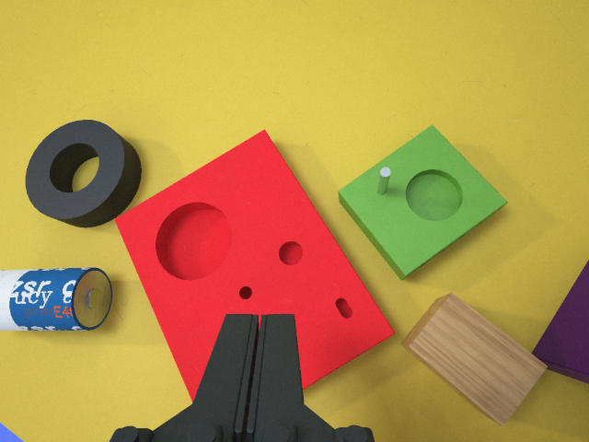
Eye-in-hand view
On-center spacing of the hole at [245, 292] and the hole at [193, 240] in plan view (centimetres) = 4 centimetres
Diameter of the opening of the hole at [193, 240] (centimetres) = 4 centimetres
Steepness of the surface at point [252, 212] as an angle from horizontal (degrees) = 0 deg
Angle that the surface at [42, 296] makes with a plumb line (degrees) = 89 deg
